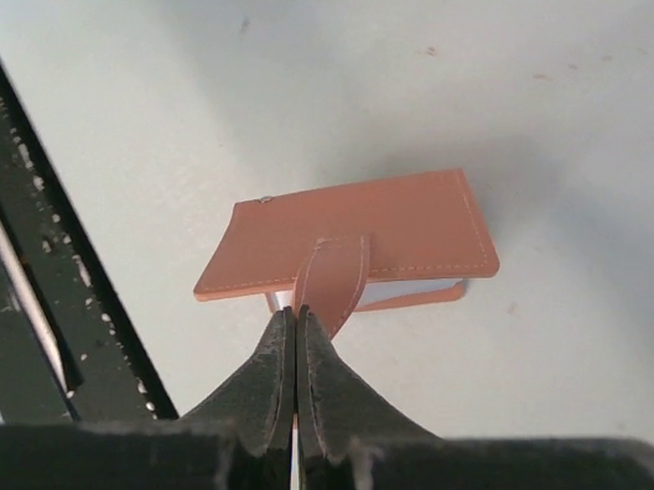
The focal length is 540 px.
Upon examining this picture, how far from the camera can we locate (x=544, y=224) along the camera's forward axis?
0.28 metres

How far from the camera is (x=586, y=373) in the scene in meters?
0.27

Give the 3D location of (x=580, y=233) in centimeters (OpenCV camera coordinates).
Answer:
(12.6, -0.6, 27.2)

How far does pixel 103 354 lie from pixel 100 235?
0.08 meters

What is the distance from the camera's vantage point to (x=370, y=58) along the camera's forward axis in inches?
12.02

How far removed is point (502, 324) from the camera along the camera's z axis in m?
0.28

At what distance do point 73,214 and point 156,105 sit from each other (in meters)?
0.10

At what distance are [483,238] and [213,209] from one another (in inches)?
7.62

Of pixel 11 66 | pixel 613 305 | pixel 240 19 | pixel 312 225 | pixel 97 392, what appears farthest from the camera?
pixel 11 66

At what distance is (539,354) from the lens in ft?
0.91

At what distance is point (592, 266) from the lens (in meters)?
0.27

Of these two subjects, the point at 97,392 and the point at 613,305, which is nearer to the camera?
the point at 613,305

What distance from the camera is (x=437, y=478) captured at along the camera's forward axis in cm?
3.1

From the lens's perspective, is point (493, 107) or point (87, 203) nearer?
point (493, 107)

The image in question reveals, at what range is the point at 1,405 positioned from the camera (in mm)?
373

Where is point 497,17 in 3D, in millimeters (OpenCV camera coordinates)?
(89, -119, 286)

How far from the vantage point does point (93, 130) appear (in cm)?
36.1

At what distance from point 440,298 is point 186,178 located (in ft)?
0.57

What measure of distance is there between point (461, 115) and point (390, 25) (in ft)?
0.22

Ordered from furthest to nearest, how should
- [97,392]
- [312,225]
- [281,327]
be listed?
[97,392], [312,225], [281,327]

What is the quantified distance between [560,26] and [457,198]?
133 millimetres

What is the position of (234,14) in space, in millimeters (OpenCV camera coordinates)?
(-57, -143, 331)
